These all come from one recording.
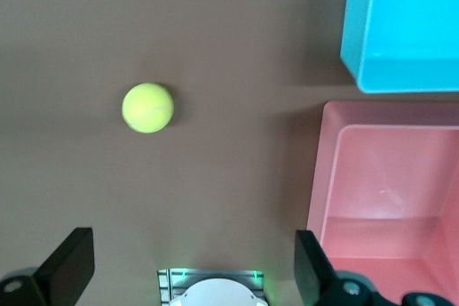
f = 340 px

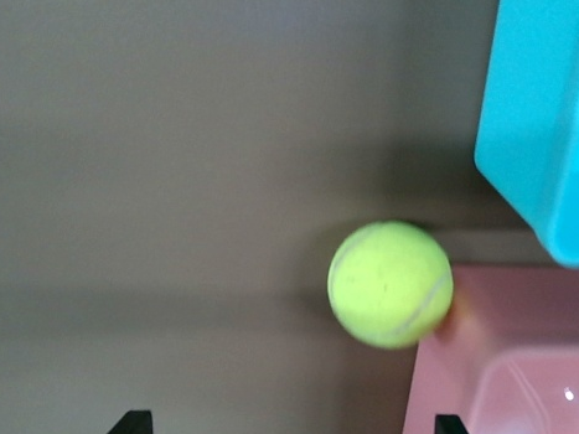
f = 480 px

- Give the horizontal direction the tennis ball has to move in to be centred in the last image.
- Left
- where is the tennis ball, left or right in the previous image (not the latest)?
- Left
